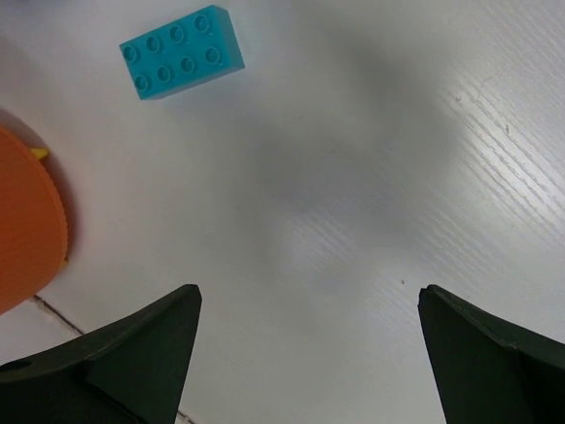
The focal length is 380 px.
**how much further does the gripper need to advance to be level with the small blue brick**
134mm

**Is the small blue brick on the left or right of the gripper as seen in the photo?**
Left

